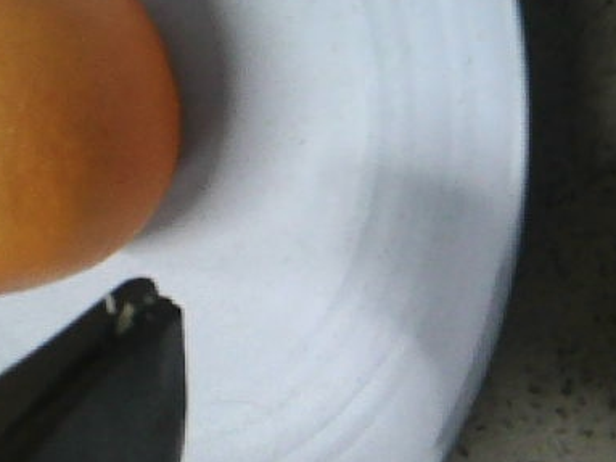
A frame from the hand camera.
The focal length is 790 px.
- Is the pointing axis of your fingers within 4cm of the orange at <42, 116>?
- no
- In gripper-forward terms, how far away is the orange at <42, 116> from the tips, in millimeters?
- Something like 33mm.
